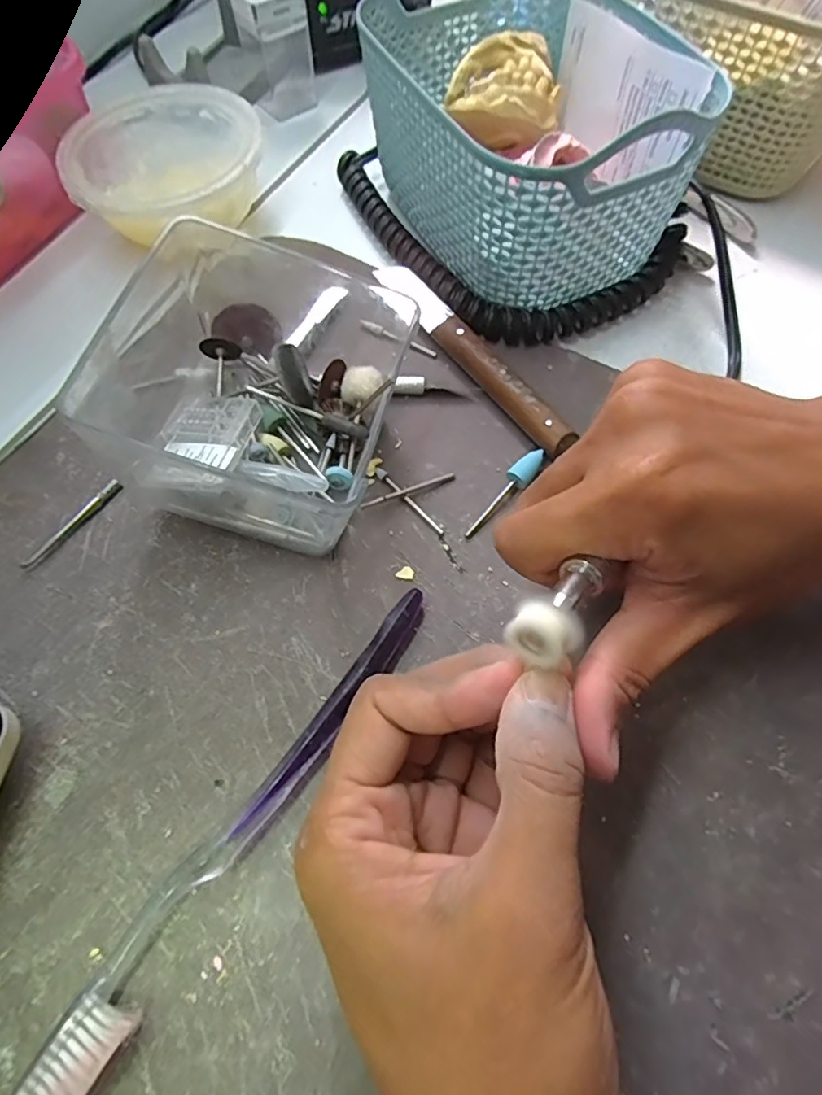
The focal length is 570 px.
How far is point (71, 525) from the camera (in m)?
0.237
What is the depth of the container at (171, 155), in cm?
30.7
